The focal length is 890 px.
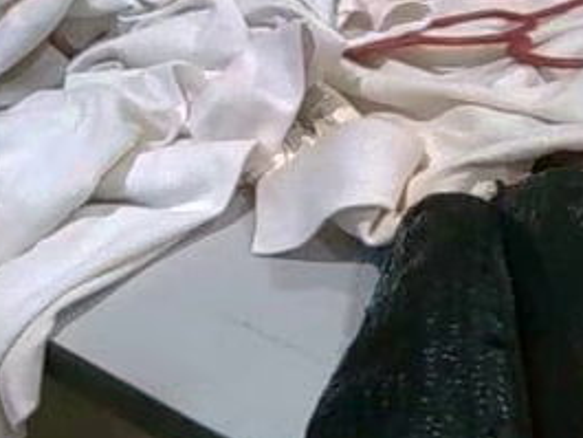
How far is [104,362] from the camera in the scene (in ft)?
1.014

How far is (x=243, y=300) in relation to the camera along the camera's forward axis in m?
0.336

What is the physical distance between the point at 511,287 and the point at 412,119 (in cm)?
35.7

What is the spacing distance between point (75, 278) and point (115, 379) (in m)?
0.049

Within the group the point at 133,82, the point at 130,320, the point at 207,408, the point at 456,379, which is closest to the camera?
the point at 456,379

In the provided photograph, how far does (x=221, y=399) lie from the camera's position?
290 millimetres

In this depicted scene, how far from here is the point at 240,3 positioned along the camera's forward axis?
0.473 meters

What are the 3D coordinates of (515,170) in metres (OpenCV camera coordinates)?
(0.086, -0.018, 0.332)

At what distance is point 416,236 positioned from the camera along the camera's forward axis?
3.39 inches

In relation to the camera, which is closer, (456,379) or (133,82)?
(456,379)

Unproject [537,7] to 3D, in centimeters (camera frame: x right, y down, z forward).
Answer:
(17.2, -14.7, 59.2)

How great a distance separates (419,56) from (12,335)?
0.278 metres

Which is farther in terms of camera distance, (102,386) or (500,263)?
(102,386)

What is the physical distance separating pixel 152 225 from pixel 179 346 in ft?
0.225

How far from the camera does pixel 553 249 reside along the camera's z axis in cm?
7.8

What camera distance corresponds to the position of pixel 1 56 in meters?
0.489

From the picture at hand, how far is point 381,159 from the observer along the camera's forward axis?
35.1 centimetres
